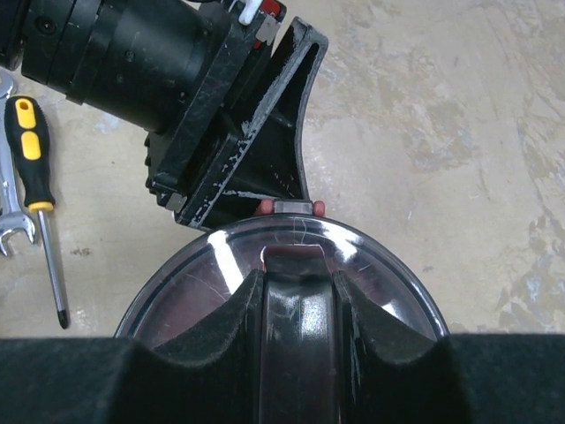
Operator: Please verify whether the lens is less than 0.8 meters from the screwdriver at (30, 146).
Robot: yes
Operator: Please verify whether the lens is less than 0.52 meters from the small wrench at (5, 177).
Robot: yes
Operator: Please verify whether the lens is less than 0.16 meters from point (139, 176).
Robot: no
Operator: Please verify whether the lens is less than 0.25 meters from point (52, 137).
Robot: no
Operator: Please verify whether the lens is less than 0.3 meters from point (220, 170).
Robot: yes
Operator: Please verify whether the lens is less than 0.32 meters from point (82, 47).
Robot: yes
